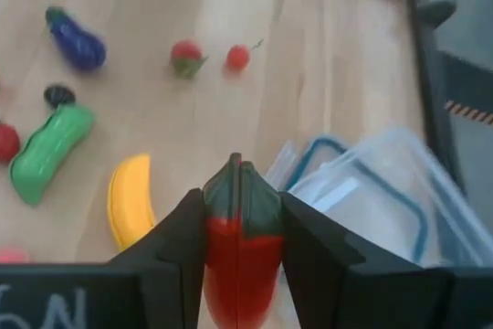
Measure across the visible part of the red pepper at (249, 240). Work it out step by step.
Actual span ≈ 2.3 cm
Opposite edges: (208, 241), (283, 240)
Span in the image = √((283 − 208)² + (241 − 240)²) = 75 px
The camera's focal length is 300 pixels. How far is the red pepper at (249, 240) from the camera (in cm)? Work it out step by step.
Distance = focal length × actual span / span in the image = 300 × 2.3 / 75 = 9.2 cm
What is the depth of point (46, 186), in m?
0.238
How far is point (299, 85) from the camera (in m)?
0.375
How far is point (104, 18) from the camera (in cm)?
32.8
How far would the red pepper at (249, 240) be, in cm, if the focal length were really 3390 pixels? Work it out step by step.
Distance = focal length × actual span / span in the image = 3390 × 2.3 / 75 = 104.0 cm
